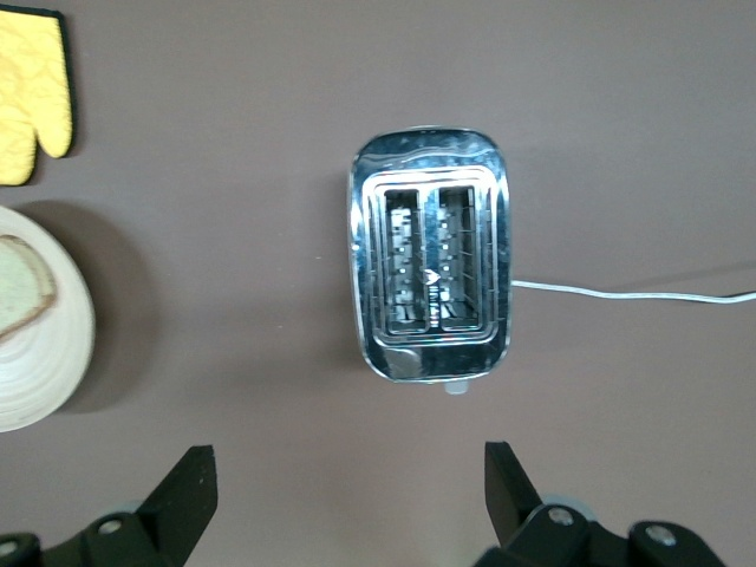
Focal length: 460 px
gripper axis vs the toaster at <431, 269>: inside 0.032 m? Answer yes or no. no
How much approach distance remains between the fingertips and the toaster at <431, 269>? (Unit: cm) 28.6 cm
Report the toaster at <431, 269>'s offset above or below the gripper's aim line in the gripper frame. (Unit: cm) 4.2 cm up
